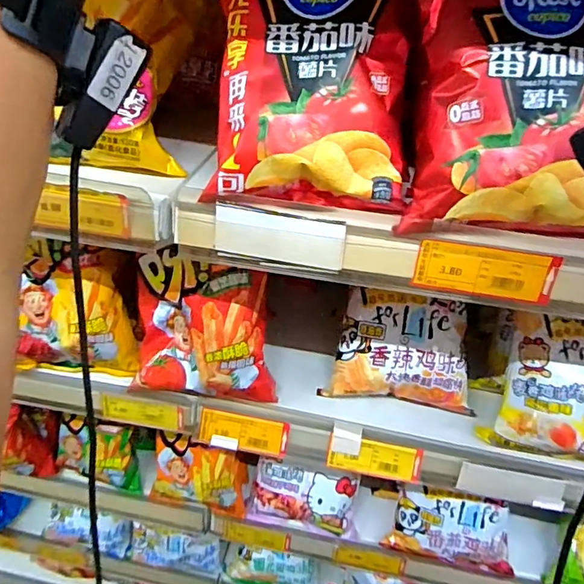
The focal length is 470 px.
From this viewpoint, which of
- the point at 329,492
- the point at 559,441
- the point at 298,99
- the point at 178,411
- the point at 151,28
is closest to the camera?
the point at 298,99

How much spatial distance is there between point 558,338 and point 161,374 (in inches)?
15.93

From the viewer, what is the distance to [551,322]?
18.11 inches

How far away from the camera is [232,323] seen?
0.475m

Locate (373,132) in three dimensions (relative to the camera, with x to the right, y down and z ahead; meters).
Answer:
(0.060, -0.117, 0.344)

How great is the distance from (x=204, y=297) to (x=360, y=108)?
23.7cm

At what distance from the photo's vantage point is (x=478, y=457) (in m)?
0.487

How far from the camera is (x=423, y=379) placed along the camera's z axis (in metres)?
0.498

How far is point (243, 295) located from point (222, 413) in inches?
5.58

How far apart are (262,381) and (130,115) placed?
0.291 meters

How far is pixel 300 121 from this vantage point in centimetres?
32.9

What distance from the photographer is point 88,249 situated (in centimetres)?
49.4

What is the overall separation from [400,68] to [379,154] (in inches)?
2.67

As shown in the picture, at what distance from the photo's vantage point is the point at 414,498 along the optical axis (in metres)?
0.611

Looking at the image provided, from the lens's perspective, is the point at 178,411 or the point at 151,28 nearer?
the point at 151,28

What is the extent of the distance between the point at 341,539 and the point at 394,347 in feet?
1.054

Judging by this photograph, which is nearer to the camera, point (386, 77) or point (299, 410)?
point (386, 77)

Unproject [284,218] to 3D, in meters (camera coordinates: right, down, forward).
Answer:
(-0.006, -0.056, 0.356)

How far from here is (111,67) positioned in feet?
0.845

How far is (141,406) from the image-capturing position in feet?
1.795

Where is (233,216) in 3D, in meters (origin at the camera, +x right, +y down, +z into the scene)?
(-0.045, -0.058, 0.364)

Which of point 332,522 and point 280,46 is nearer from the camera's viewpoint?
point 280,46

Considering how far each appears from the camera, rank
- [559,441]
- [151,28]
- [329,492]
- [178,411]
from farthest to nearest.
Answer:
[329,492] > [178,411] > [559,441] > [151,28]
